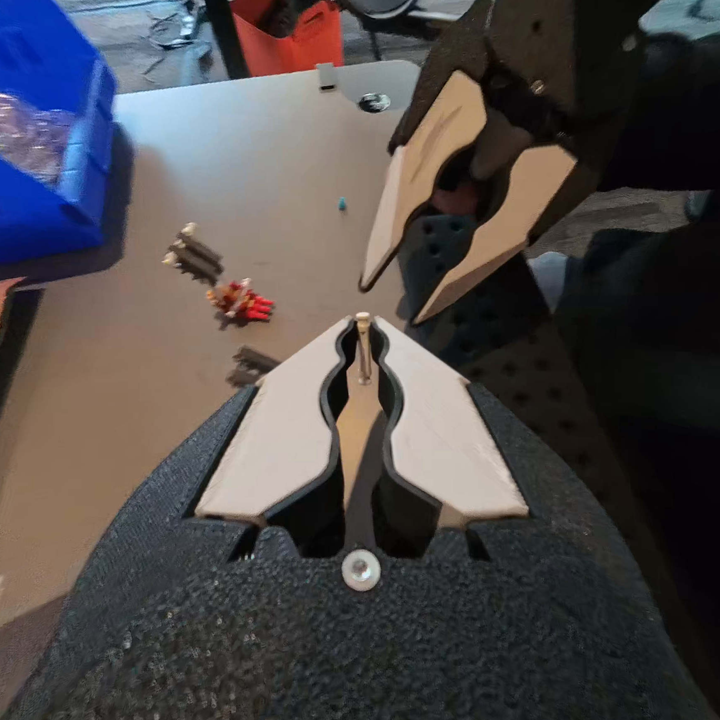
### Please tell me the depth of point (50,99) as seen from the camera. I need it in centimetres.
35.0 centimetres or so.

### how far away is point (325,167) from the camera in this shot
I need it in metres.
0.333 metres.

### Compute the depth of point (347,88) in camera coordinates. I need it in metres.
Its depth is about 0.379 metres.

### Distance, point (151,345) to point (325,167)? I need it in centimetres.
About 23.1 centimetres, straight-line.

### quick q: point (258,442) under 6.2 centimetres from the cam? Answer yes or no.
no

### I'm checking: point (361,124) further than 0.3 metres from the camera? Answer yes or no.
yes

